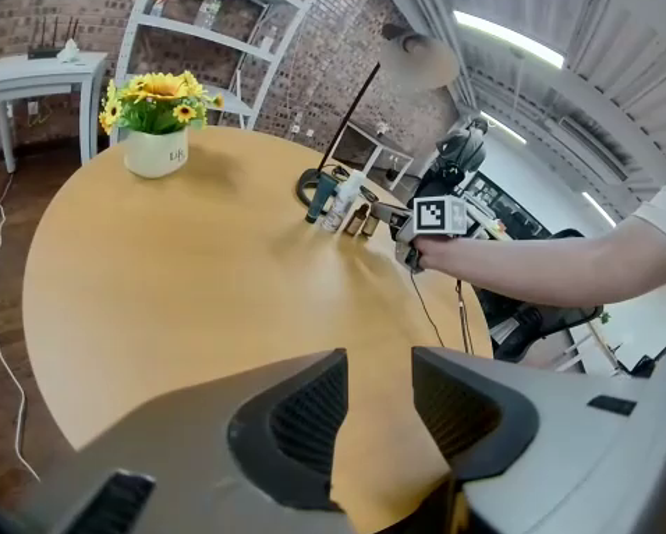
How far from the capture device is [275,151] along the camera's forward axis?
0.621m

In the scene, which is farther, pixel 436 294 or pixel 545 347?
pixel 545 347

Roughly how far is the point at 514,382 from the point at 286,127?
285.8 cm

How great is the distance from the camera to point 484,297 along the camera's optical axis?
3.181 feet

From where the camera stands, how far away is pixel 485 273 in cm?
29.2

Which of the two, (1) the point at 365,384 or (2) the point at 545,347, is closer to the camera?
(1) the point at 365,384

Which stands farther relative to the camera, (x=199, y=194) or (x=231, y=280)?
(x=199, y=194)

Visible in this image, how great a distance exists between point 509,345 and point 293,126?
296.8 cm

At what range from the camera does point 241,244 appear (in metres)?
0.329

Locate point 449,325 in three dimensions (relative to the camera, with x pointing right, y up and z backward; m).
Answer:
(0.246, -0.133, -0.406)

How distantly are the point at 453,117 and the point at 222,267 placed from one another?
21.705 ft

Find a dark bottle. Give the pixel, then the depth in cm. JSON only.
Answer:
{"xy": [316, 195], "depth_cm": 39.9}

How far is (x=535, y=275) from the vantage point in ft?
0.758

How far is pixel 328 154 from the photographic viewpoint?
55.2cm

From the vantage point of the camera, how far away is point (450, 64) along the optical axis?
226mm

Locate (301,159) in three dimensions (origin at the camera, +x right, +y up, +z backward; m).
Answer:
(-0.117, 0.362, -0.668)

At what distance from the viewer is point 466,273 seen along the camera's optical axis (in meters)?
0.320

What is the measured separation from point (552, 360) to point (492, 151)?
15.249ft
